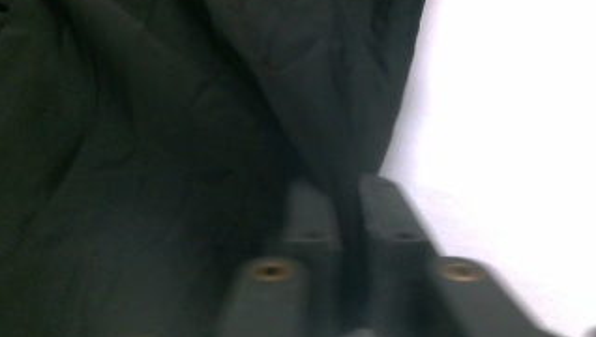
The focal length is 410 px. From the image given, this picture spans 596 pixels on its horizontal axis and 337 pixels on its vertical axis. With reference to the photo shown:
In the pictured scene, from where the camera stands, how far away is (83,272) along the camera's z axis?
124 mm

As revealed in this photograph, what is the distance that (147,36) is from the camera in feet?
0.54

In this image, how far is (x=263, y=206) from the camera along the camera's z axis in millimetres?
132

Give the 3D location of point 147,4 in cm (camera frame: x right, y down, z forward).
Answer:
(-6.4, -6.9, 17.4)

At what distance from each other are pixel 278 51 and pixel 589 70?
0.12m

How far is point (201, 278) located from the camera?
0.402 feet

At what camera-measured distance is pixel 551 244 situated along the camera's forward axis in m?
0.13

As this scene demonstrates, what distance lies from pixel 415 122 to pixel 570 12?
9.2 cm

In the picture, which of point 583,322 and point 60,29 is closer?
point 583,322

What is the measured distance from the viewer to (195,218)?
134 millimetres

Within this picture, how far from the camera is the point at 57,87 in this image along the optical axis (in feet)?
0.54

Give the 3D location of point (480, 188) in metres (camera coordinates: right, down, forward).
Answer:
(0.064, 0.007, 0.141)

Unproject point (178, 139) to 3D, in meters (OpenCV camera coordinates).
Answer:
(-0.043, -0.010, 0.148)

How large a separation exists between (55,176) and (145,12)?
7.7 cm

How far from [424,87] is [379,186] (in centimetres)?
8.0

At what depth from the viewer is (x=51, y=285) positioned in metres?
0.12

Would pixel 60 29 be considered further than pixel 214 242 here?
Yes

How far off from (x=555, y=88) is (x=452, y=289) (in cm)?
13.3

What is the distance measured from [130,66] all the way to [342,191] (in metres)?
0.10

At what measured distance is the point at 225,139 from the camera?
0.15 m
